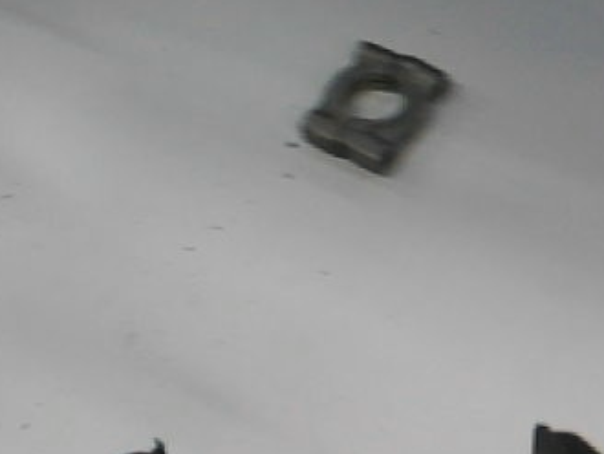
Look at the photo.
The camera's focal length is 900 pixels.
viewer distance to the spot at (118, 394) = 13 inches
the spot at (255, 443) range from camera = 12 inches
the spot at (476, 110) camera depth = 15 inches
depth of the spot at (487, 143) = 14 inches
the spot at (224, 367) depth from viewpoint = 13 inches
the spot at (127, 235) distance from lens = 14 inches
depth to the spot at (200, 176) = 15 inches
